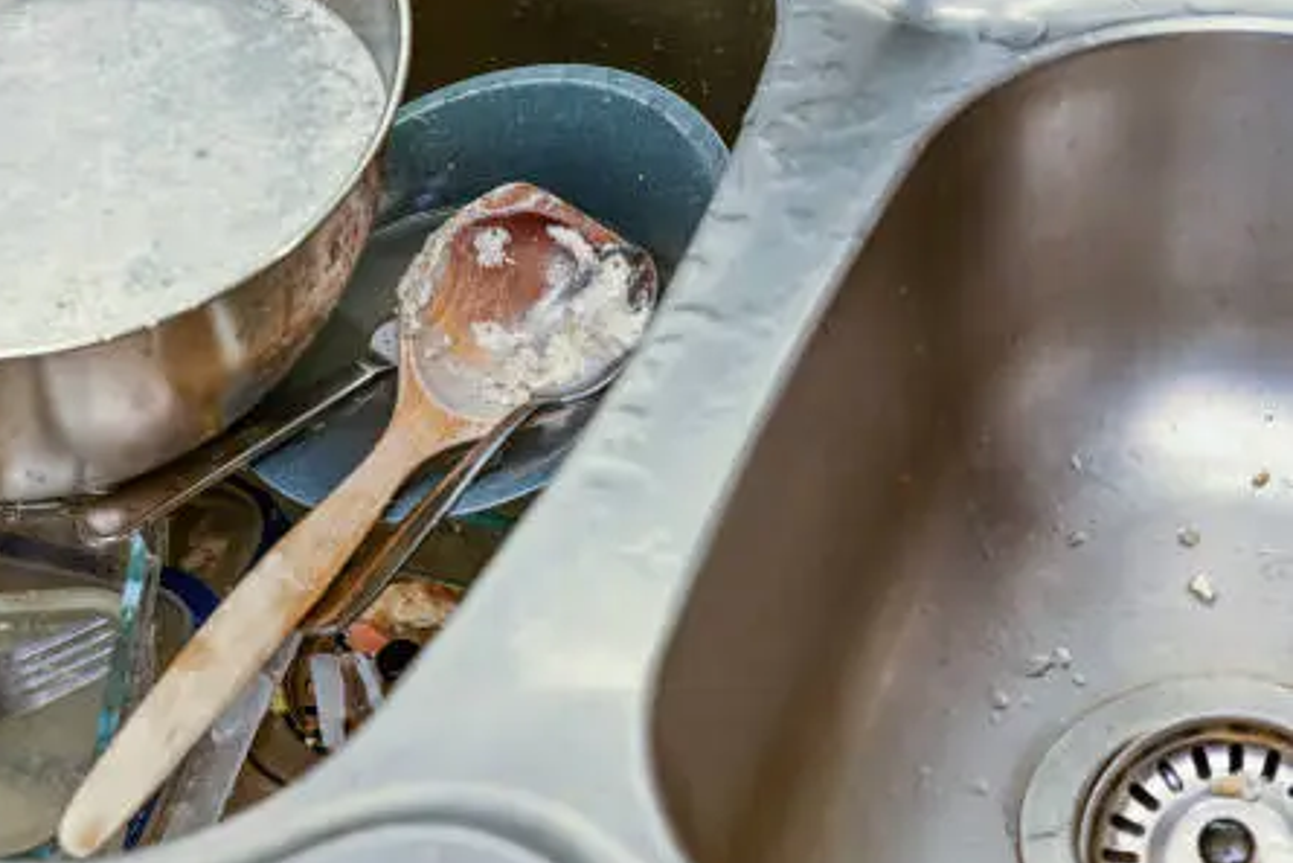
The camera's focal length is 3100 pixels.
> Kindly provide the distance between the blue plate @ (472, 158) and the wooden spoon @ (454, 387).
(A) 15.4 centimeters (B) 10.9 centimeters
B
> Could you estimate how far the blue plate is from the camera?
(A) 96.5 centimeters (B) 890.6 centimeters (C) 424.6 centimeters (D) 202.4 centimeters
A
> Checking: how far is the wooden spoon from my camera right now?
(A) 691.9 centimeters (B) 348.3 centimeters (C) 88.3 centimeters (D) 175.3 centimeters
C
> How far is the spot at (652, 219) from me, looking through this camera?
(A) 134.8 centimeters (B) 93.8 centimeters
B
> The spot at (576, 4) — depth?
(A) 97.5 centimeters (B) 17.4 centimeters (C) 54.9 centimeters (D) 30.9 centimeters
A
